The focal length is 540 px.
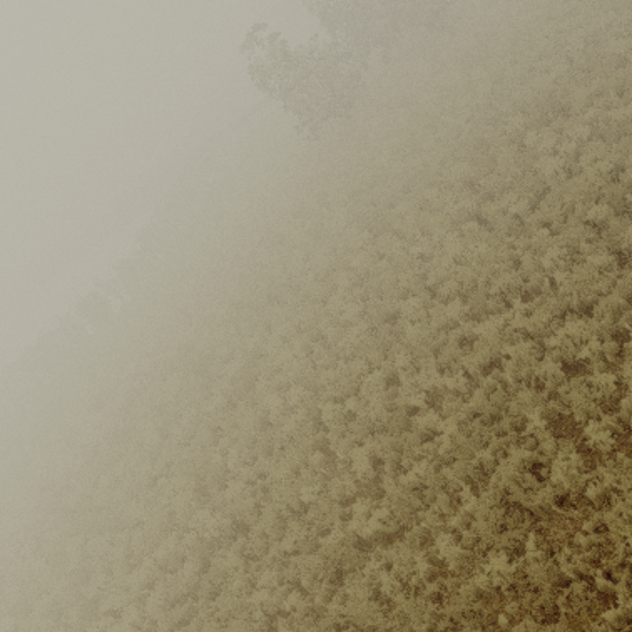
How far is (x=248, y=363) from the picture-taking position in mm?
16059

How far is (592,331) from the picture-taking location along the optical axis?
8480 mm

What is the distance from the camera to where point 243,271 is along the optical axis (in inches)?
879

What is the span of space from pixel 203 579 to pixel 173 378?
27.7ft

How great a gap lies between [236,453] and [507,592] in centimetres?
795

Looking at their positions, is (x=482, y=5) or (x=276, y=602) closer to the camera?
(x=276, y=602)

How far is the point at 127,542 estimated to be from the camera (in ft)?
46.0

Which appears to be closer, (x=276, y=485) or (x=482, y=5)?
(x=276, y=485)

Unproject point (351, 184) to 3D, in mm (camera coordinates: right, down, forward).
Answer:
(1396, -4771, 19664)

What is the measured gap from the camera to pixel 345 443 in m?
10.9

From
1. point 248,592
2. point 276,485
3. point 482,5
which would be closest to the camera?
point 248,592

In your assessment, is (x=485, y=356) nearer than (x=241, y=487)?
Yes

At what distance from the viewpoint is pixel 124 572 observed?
1349cm

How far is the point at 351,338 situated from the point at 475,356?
368 cm

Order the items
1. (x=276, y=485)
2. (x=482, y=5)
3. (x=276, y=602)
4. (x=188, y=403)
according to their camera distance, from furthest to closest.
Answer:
(x=482, y=5) > (x=188, y=403) > (x=276, y=485) > (x=276, y=602)

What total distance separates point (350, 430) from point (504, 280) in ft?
14.2

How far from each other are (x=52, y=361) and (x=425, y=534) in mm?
29373

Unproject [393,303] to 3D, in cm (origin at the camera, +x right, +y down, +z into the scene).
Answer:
(202, -29, 1343)

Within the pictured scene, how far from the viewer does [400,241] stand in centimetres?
1487

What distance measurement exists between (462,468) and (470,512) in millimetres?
712
